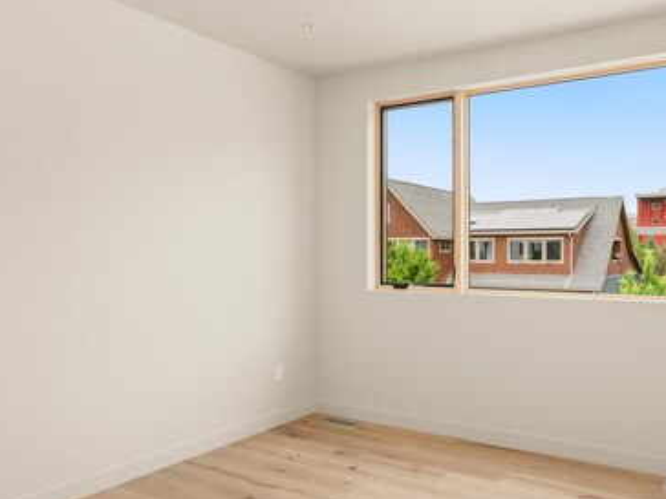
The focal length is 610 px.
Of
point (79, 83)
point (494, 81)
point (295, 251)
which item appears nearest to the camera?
point (79, 83)

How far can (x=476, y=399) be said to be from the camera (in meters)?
3.93

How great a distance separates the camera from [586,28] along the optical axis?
137 inches

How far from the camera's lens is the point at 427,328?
4.19m

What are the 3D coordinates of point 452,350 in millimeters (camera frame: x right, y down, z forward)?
(822, 685, 4051)

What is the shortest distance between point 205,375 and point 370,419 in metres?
1.27

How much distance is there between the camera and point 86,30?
3.32 metres

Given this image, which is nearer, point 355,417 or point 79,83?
point 79,83

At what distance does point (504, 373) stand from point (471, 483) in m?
0.83

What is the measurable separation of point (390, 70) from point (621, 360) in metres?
2.53

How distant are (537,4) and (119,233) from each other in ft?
8.50

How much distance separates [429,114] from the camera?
437cm

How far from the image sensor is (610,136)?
141 inches

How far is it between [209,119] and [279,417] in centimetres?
214

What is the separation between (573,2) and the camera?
3.13 metres

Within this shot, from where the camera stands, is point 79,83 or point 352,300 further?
point 352,300

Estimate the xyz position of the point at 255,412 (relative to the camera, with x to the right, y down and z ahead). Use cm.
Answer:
(-52, 113, 430)

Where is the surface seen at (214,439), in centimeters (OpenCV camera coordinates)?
(-74, 122, 399)

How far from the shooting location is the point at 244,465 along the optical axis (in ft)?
12.0

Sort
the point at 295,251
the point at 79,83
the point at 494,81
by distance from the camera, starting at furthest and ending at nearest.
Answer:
the point at 295,251 → the point at 494,81 → the point at 79,83

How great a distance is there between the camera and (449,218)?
4.27 meters

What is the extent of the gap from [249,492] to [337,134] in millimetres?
2639

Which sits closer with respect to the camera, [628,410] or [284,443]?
[628,410]
